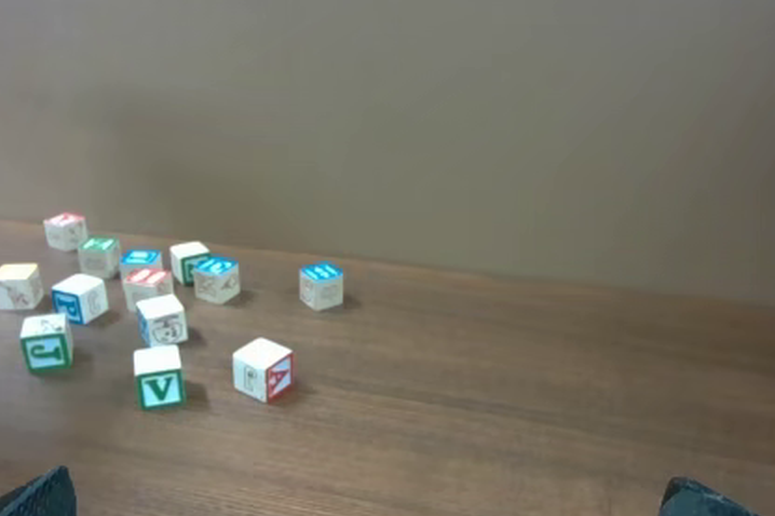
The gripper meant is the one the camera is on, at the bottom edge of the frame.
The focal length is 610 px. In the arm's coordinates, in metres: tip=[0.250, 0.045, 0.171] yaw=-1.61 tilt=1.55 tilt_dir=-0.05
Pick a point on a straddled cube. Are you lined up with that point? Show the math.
Straddled cube: at (47, 343)
Where the gripper would land if lowered vertically: below the picture
Error right in the picture ≈ -0.220 m
Error up in the picture ≈ 0.297 m
Picture right, in the arm's axes = (cos(yaw), sin(yaw)) = (cos(-1.61), sin(-1.61)) = (-0.039, -0.999)
Picture up, in the arm's axes = (-sin(yaw), cos(yaw)) = (0.999, -0.039)
Move = error right × picture right + error up × picture up = -0.220 × (-0.039, -0.999) + 0.297 × (0.999, -0.039) = (0.305, 0.208) m
Goal = tip + move = (0.250, 0.045) + (0.305, 0.208) = (0.555, 0.253) m
Length of the move = √(0.305² + 0.208²) = 0.369 m
Lined up (within 0.02 m)? 0.369 ≥ 0.02, so no
